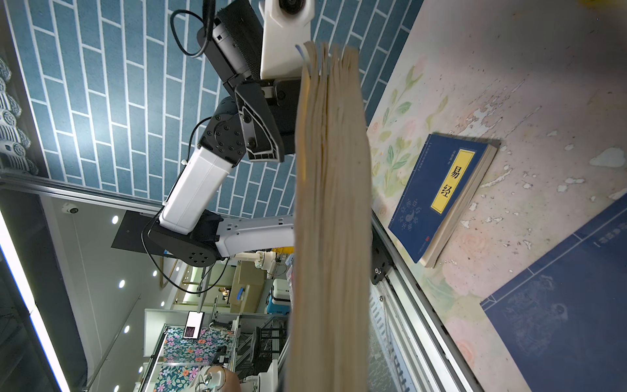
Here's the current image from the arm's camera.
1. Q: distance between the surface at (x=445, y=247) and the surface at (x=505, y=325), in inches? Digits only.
4.6
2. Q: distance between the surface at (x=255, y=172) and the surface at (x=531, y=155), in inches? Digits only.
25.6
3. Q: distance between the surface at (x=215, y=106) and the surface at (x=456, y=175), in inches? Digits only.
23.4
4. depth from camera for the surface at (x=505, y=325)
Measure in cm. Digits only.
24.4
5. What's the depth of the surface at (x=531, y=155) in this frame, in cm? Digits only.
25.9
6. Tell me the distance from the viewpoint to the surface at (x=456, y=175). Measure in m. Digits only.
0.327
